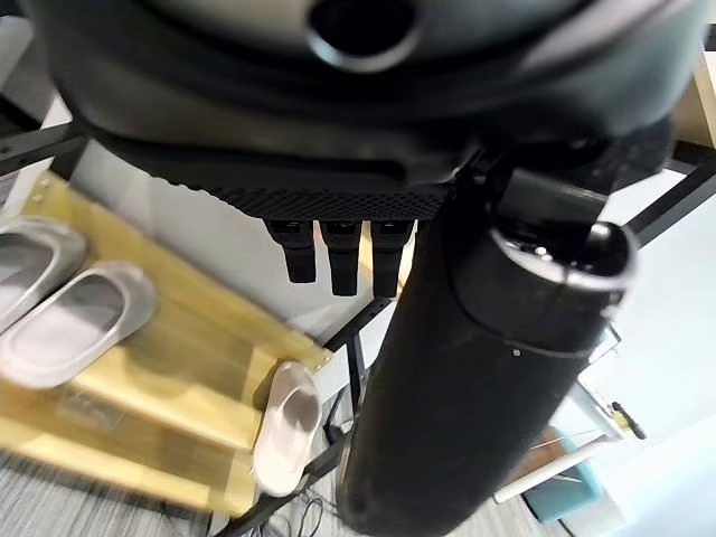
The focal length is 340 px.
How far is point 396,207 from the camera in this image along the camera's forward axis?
0.081m

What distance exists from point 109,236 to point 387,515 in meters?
0.618

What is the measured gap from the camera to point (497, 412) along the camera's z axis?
0.067 m

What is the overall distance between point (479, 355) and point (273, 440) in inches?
22.06

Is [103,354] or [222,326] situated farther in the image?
[222,326]

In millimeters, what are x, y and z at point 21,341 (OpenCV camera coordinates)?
(-381, 65, 362)

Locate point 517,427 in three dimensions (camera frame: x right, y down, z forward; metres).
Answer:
(0.029, 0.030, 0.068)

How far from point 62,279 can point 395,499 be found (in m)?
0.519

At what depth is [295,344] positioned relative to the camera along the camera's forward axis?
70.6 centimetres

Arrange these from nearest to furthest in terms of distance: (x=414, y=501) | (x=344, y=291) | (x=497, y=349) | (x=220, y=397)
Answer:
(x=497, y=349) → (x=414, y=501) → (x=344, y=291) → (x=220, y=397)

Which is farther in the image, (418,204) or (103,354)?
(103,354)

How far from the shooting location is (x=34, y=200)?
468 millimetres

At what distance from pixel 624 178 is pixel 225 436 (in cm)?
57.0

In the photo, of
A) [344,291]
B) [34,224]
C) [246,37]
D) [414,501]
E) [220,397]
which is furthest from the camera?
[220,397]

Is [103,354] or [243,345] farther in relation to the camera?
[243,345]

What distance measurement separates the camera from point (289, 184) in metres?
0.062

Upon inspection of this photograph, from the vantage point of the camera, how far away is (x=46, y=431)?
47.9 cm

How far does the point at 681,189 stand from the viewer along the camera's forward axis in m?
0.381

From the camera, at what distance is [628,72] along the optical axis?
43 millimetres

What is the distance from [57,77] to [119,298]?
50.9 centimetres

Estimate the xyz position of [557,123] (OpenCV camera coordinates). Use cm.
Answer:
(2.7, -2.3, 4.9)

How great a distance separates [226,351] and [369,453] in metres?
0.584

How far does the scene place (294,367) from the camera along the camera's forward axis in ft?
2.180
